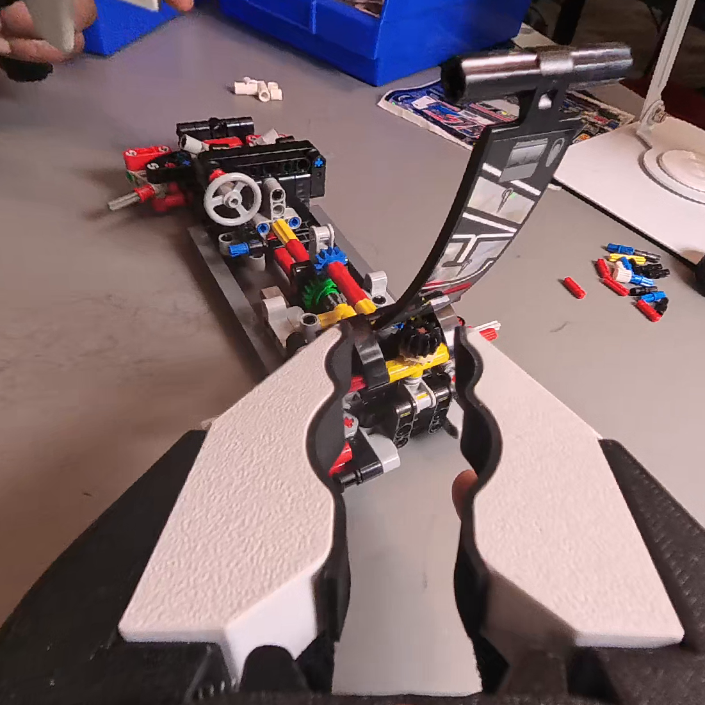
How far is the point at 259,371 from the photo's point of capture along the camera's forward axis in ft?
0.736

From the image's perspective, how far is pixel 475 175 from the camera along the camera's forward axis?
0.332 ft

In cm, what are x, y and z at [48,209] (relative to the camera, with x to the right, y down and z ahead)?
(-15.1, -7.1, 28.8)

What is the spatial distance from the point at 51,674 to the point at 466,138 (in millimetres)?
414

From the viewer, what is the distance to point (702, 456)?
0.209 m

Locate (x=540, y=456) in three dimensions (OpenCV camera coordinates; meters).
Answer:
(0.033, 0.018, 0.085)

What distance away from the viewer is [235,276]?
261 mm

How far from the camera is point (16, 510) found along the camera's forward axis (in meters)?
0.177

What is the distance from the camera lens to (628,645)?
0.057 meters

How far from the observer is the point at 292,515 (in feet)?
0.257

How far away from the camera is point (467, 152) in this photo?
0.386 m

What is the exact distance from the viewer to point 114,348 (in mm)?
227

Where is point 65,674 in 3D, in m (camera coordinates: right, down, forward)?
(-0.032, 0.037, 0.060)
